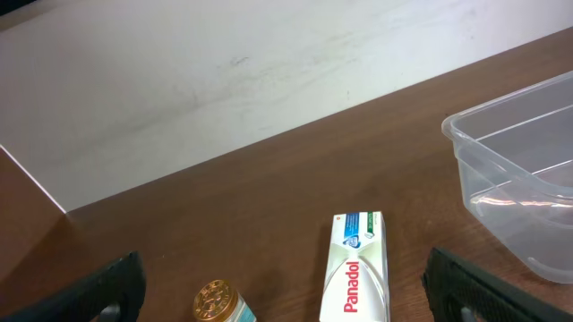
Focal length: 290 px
Q: Moving the container at [219, 305] toward the box at [354, 294]: is that a move to the left or to the right in this view?
A: right
Q: Would the gripper's fingertips pass the container at [219, 305] on a forward move of 60 mm?
A: No.
Q: Which vertical direction in image space increases the gripper's clearance from the box at [354, 294]?
A: up
